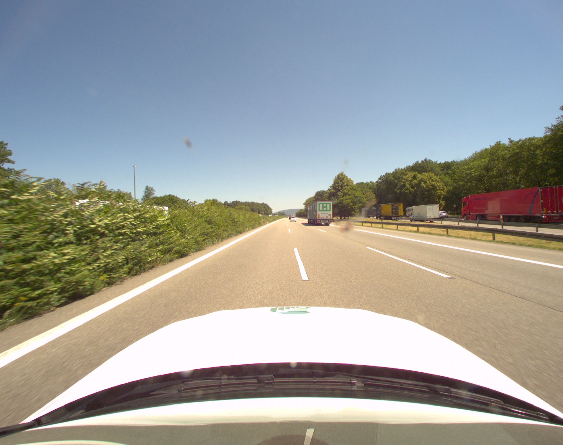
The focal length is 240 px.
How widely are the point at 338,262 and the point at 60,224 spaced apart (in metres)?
7.22

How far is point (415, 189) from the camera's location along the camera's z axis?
7406 centimetres

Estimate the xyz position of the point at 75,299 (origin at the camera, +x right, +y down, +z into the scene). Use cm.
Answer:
(-392, 144, 479)

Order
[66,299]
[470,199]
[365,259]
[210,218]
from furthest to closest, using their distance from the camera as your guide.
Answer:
[470,199], [210,218], [365,259], [66,299]

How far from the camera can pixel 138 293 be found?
5156 mm

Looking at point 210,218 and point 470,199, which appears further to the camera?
point 470,199

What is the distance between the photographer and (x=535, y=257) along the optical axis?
26.7ft

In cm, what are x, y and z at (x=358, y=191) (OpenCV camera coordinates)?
(2472, -986, 7729)

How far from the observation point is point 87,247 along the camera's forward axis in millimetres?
5479

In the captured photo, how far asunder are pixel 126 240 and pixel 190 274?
198 centimetres

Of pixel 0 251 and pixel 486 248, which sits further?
pixel 486 248

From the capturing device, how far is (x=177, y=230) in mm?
10331

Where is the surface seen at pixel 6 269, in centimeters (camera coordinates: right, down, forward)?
(-411, 68, 378)

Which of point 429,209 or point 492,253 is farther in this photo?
point 429,209

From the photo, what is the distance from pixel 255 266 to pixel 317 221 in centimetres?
3147

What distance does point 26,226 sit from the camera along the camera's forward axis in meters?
4.03

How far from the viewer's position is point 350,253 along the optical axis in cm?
963

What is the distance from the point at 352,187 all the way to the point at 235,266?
2988 inches

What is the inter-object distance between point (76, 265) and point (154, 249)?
8.31ft

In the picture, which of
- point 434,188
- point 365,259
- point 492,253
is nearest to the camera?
point 365,259

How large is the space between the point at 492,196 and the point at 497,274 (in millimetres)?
34961

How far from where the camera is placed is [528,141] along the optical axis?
3240 centimetres

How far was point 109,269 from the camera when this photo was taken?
5.64 meters
